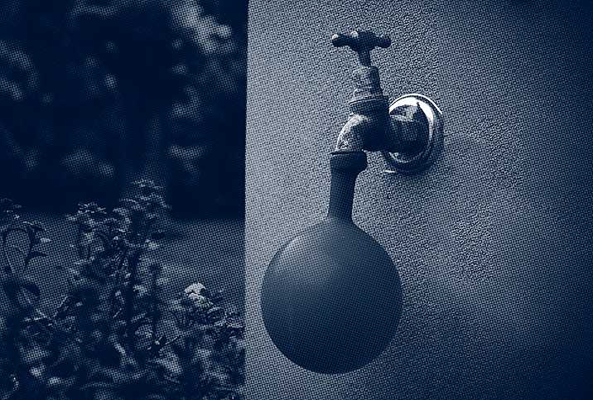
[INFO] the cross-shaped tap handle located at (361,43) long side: 5.2 cm
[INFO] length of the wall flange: 7.7 cm
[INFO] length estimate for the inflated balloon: 18.2 cm
